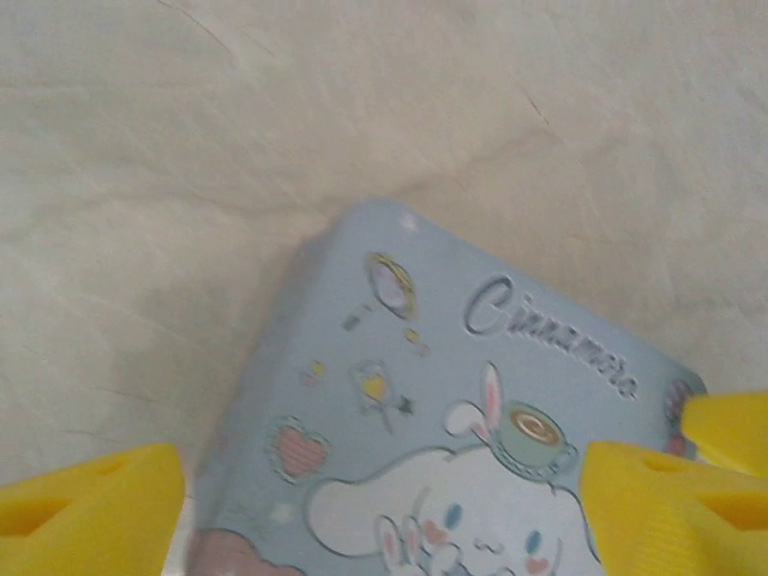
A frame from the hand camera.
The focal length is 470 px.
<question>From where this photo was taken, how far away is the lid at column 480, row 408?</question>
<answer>0.155 m</answer>
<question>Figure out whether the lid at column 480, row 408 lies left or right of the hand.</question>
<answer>Right</answer>
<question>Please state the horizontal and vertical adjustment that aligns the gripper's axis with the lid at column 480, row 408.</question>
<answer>Right 0.033 m / down 0.031 m</answer>
